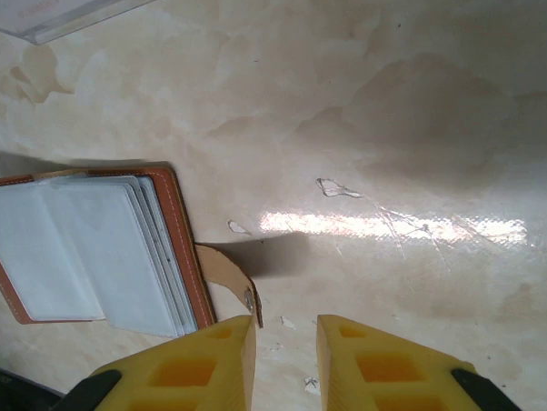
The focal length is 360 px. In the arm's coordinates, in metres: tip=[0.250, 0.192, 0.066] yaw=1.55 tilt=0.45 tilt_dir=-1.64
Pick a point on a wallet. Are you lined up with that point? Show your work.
Wallet: at (94, 243)
Spot straight below the gripper: (350, 230)
Error right in the picture ~ -0.135 m
Error up in the picture ~ -0.032 m
Picture right, in the arm's axes = (cos(yaw), sin(yaw)) = (cos(1.55), sin(1.55)) = (0.021, 1.000)
Picture up, in the arm's axes = (-sin(yaw), cos(yaw)) = (-1.000, 0.021)
Move = error right * picture right + error up * picture up = -0.135 * (0.021, 1.000) + (-0.032) * (-1.000, 0.021) = (0.029, -0.136) m
Goal = tip + move = (0.250, 0.192) + (0.029, -0.136) = (0.279, 0.056) m
Distance to move = sqrt(0.029**2 + (-0.136)**2) = 0.139 m
Lined up (within 0.02 m)? 0.139 >= 0.02, so no
